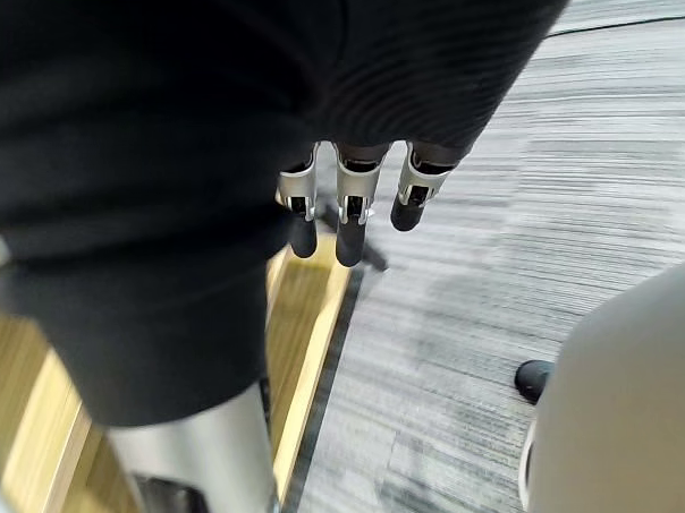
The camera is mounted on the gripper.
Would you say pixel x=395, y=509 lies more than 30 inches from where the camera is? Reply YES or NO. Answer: NO
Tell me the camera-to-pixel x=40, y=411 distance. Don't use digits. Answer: Eleven inches
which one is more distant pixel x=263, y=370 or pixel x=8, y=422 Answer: Pixel x=8, y=422
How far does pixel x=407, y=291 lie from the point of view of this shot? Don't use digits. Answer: Twenty-five inches
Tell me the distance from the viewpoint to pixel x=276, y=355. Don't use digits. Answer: Twenty-three inches
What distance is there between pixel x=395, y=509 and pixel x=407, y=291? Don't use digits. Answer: Fourteen inches
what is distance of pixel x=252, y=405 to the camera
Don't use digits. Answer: Two inches
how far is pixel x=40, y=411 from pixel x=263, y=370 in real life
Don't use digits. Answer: Thirteen inches
